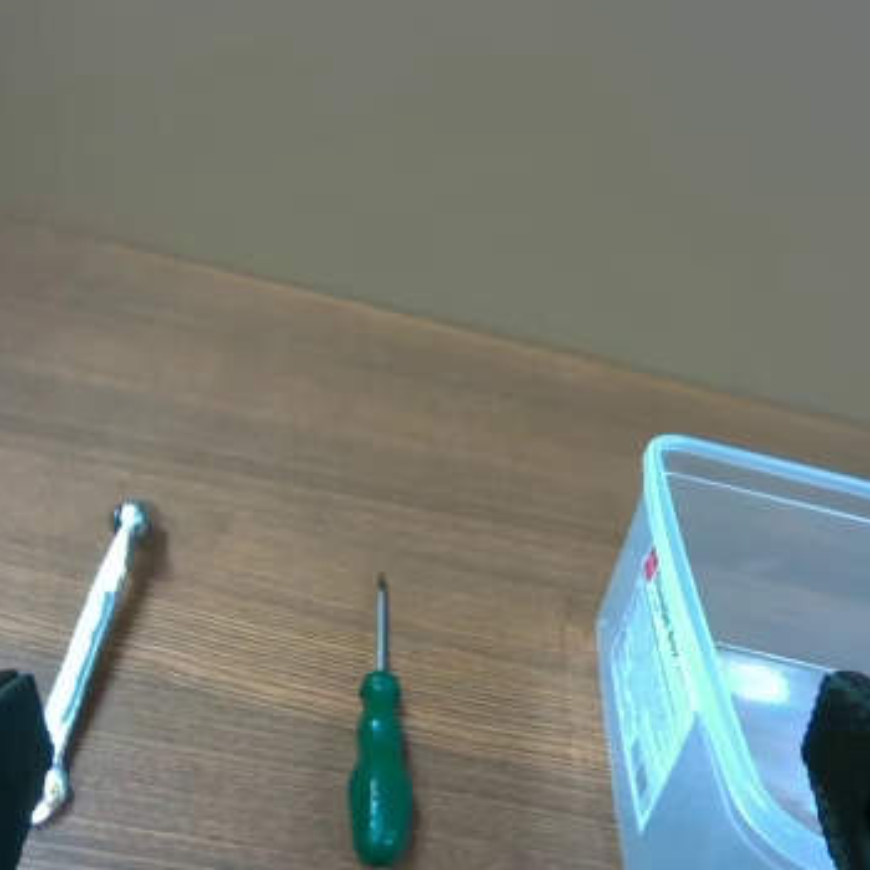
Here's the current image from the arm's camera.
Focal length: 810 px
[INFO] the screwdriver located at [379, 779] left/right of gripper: left
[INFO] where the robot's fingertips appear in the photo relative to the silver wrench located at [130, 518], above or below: below
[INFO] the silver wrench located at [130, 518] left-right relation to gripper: left
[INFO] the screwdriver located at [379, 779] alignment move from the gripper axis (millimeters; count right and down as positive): [-18, 147]
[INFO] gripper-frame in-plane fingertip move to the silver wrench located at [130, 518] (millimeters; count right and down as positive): [-127, 110]
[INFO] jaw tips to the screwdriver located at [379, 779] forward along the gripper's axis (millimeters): 114
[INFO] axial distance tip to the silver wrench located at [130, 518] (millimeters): 212
